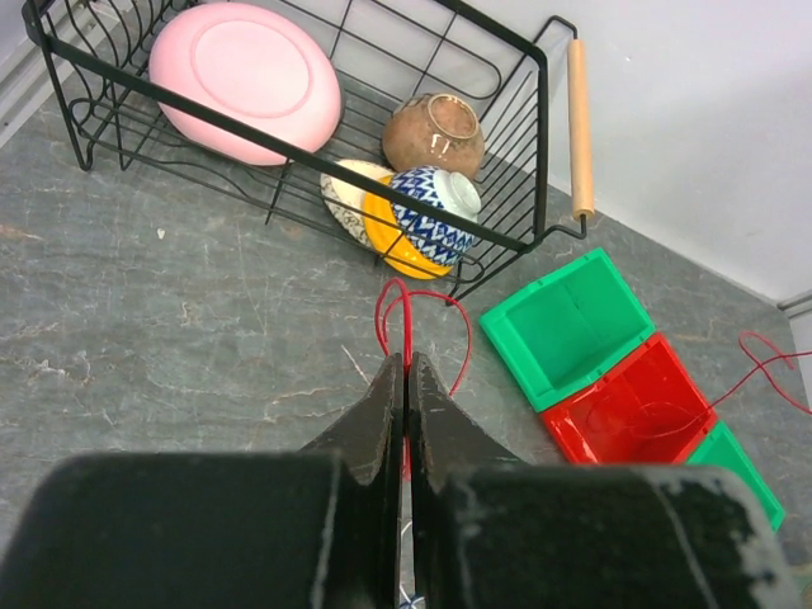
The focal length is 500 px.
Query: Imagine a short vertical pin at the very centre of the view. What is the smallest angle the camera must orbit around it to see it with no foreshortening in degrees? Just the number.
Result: 55
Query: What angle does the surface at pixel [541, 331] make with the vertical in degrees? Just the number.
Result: 89
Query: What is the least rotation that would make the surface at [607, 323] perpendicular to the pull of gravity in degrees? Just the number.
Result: 88
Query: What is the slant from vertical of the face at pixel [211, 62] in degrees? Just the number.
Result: 82
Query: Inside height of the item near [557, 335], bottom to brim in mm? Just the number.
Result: 76
